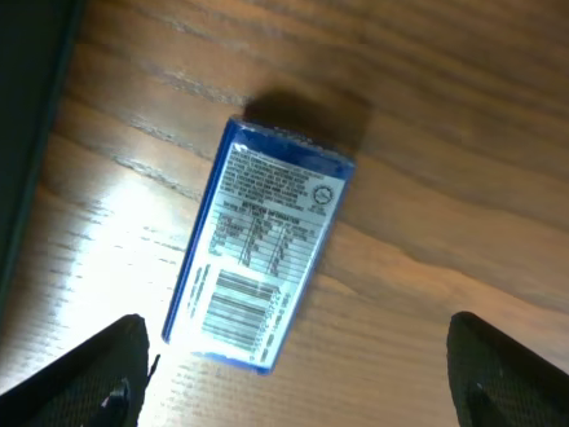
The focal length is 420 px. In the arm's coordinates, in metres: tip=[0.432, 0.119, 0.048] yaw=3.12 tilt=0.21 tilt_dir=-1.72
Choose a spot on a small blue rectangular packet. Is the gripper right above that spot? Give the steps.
Small blue rectangular packet: pixel (259, 252)
Where the gripper would land: (289, 282)
Offset right in the picture ≈ -0.009 m
Offset up in the picture ≈ 0.010 m
Picture right, in the arm's axes = (cos(yaw), sin(yaw)) = (cos(3.12), sin(3.12)) = (-1.000, 0.022)
Picture up, in the arm's axes = (-sin(yaw), cos(yaw)) = (-0.022, -1.000)
Move = offset right × picture right + offset up × picture up = -0.009 × (-1.000, 0.022) + 0.010 × (-0.022, -1.000) = (0.009, -0.010) m
New position = tip + move = (0.432, 0.119) + (0.009, -0.010) = (0.441, 0.109) m
Length of the move = √(0.009² + (-0.010)²) = 0.013 m
Lined up (within 0.02 m)? 0.013 < 0.02, so yes
